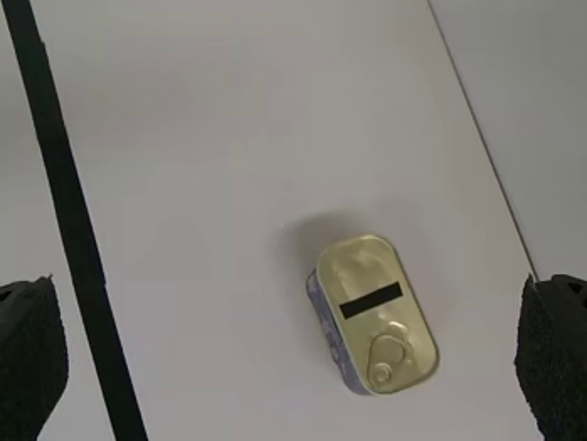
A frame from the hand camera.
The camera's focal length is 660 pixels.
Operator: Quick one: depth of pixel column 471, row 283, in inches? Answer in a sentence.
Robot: The distance from the camera to pixel column 471, row 283 is 19.0 inches.
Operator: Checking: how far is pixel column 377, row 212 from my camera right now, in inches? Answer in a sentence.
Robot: Pixel column 377, row 212 sits 19.1 inches from the camera.
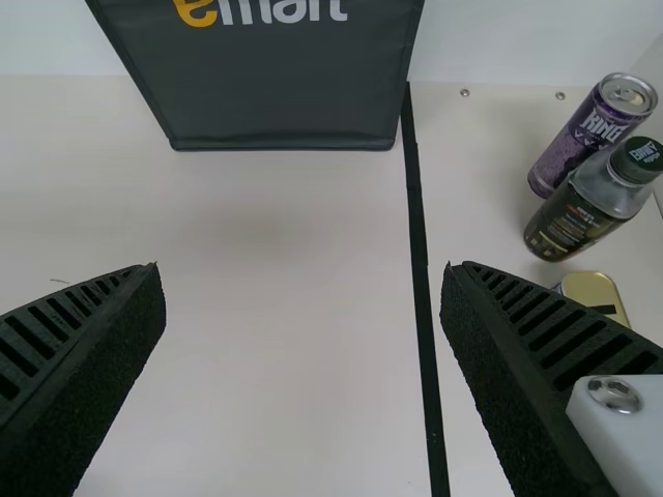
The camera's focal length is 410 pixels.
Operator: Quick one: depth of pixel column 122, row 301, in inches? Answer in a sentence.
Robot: The distance from the camera to pixel column 122, row 301 is 3.7 inches.
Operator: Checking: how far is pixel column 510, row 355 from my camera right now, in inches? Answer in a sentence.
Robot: Pixel column 510, row 355 sits 3.0 inches from the camera.
